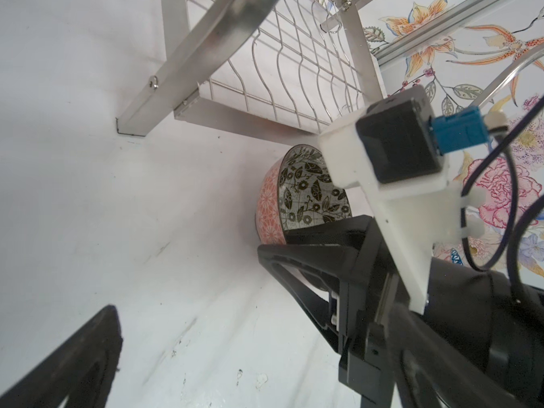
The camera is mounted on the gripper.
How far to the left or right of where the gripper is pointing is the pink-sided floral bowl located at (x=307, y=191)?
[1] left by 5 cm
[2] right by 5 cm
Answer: 2
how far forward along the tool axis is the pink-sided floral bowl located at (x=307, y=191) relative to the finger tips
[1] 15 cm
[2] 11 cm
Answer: 1
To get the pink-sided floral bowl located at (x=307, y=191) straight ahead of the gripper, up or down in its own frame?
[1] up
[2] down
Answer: 2
